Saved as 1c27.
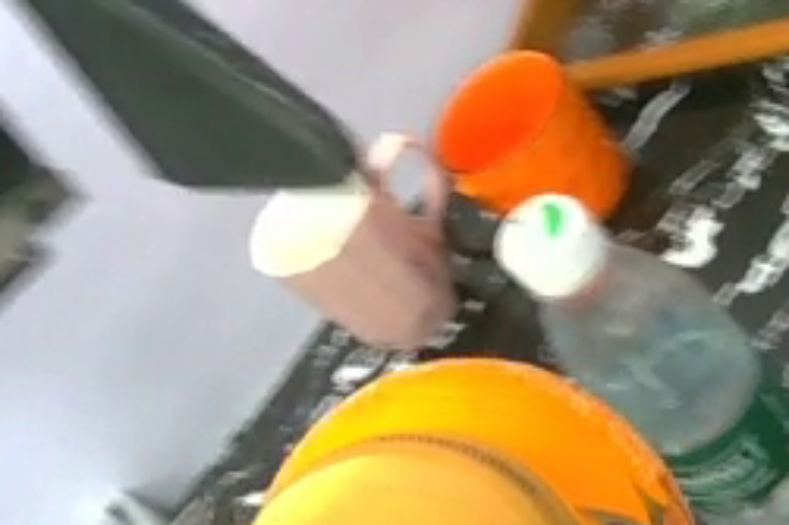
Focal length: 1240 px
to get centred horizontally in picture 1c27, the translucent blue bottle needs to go left.
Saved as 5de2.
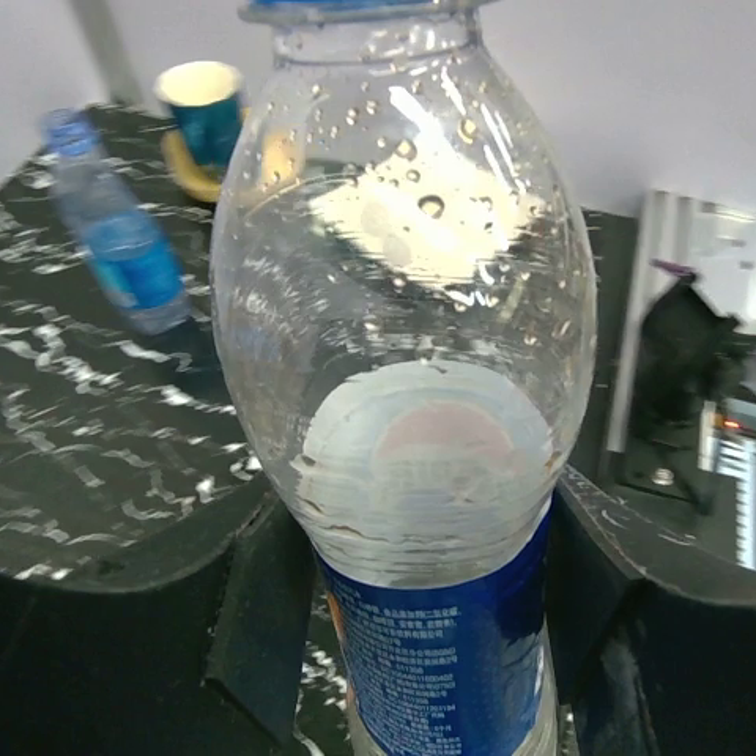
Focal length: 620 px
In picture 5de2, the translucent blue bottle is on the left.
